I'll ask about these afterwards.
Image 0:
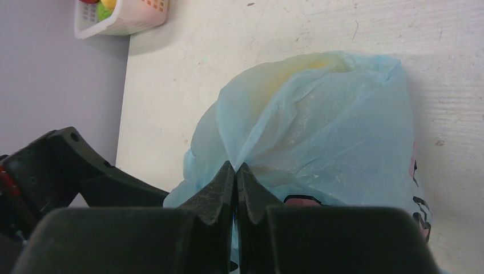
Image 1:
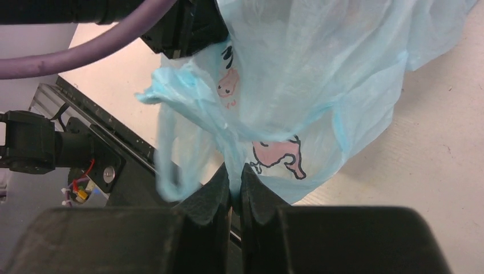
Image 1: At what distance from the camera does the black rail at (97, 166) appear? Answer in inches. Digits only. 17.7
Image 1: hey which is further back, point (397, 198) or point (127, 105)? point (127, 105)
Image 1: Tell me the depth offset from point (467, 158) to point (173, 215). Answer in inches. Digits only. -7.3
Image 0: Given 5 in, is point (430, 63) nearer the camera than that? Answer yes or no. no
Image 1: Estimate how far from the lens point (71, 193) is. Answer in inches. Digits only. 18.8
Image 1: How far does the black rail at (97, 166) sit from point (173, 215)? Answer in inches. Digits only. 19.3
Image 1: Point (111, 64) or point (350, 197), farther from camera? point (111, 64)
